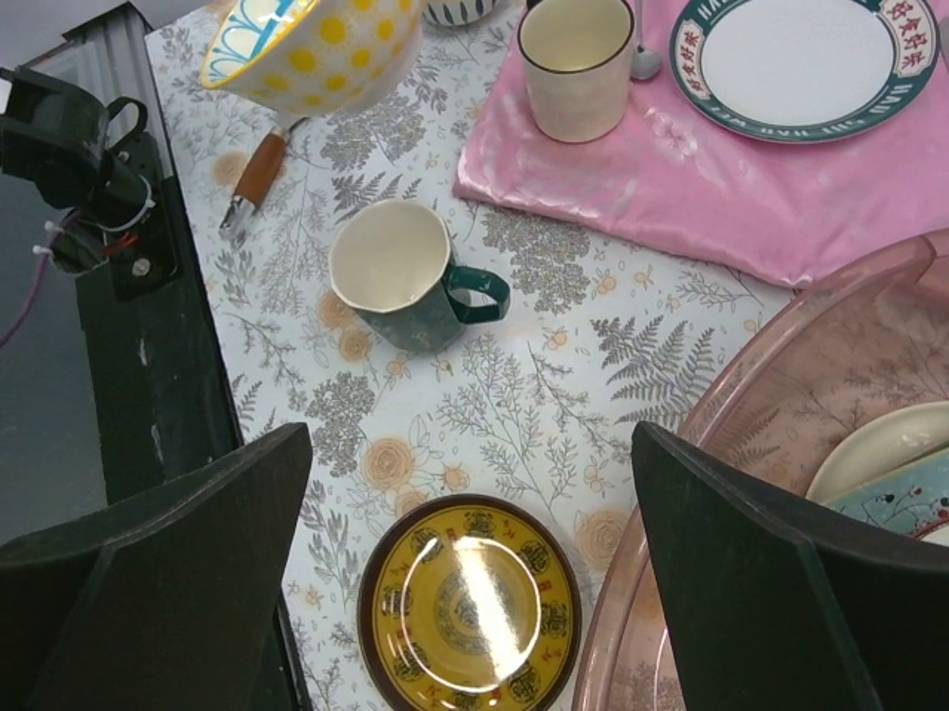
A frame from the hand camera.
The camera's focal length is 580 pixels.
The gripper lines up with the dark mug by moving to the left.
The move from the dark mug at (393, 270) to the yellow plate at (469, 599) in camera left/right, up/down and forward/back is 4.9 centimetres right, 22.1 centimetres down and 1.1 centimetres forward.
